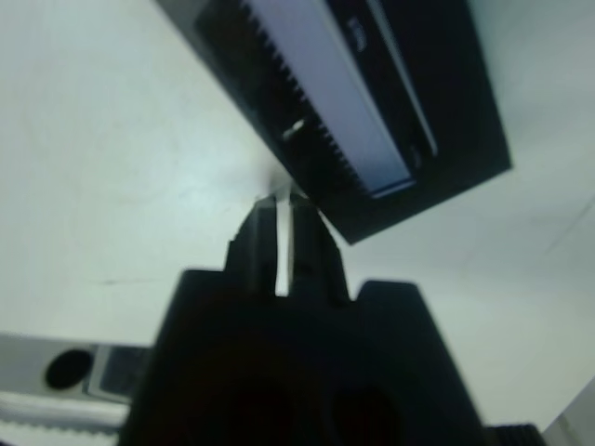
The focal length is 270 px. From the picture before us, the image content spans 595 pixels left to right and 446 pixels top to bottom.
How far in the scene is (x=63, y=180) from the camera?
0.12 metres

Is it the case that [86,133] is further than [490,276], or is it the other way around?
[490,276]

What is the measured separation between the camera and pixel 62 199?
12.3 centimetres

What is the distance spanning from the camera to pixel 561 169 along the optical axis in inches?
4.49

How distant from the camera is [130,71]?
0.09 m

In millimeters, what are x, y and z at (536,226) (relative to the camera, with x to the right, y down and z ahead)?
(124, 1, 132)

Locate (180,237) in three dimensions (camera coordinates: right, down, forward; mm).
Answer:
(-52, 6, 138)

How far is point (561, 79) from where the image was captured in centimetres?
9.3

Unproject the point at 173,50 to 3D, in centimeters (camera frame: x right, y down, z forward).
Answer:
(-3.5, -5.6, 8.8)

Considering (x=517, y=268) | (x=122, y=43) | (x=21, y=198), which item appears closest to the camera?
(x=122, y=43)

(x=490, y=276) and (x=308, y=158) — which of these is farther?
(x=490, y=276)

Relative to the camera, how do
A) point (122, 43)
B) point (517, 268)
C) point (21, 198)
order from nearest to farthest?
point (122, 43), point (21, 198), point (517, 268)

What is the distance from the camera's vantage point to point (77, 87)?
0.09 metres

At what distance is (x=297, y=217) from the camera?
0.292 ft

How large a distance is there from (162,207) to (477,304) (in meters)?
0.19

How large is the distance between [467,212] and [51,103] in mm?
175

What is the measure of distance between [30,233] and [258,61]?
0.14 metres

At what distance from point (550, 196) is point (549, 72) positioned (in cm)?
5.8

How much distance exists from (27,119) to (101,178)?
0.03 metres

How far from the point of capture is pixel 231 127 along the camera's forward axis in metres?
0.10

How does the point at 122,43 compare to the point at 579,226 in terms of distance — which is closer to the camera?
the point at 122,43

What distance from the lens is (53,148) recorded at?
108 millimetres

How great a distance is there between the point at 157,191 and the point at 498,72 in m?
0.14
